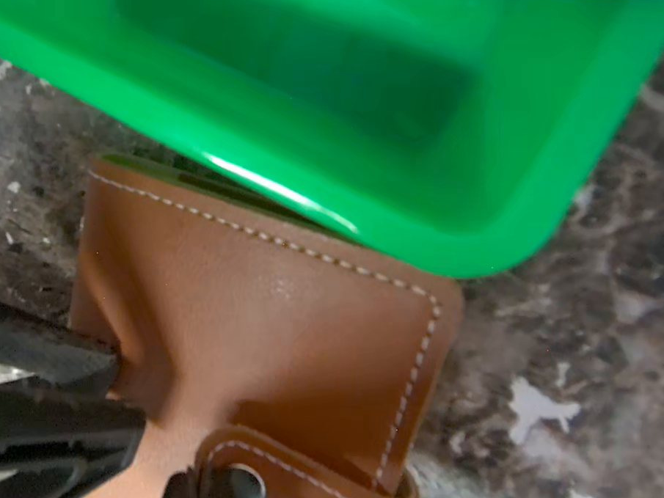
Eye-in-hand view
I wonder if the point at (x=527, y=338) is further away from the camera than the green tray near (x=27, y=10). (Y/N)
Y
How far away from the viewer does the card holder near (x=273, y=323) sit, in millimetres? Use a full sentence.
From where the picture was taken, the card holder near (x=273, y=323) is about 96 mm away.
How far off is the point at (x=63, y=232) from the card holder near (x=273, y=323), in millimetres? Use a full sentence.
The vector from the card holder near (x=273, y=323) to the point at (x=63, y=232) has a length of 62 mm.
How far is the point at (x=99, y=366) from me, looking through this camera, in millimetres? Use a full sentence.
In camera coordinates, the point at (x=99, y=366) has a depth of 100 mm.
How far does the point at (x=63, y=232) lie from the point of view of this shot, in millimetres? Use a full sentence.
The point at (x=63, y=232) is at a depth of 114 mm.
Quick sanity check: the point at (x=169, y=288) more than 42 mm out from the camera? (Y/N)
Y
